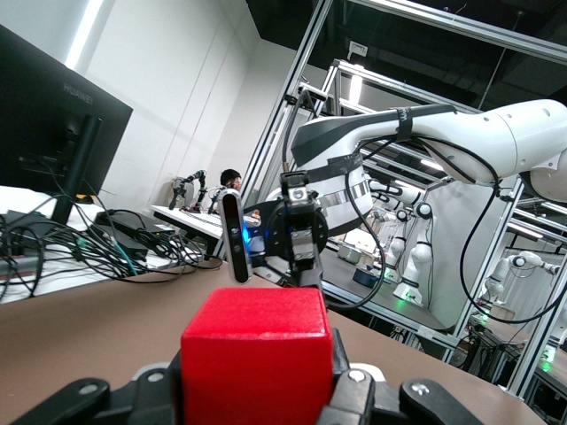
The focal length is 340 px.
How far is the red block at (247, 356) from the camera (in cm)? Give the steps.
Physical size ≈ 5.0 cm
Edge pixels: (181, 356), (331, 356)
Size in the image = 331 - 181 = 150 px
Distance = focal length * physical size / size in the image = 340 * 5.0 / 150 = 11.3 cm
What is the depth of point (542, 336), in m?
1.209
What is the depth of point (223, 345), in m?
0.111
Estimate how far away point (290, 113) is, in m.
1.438
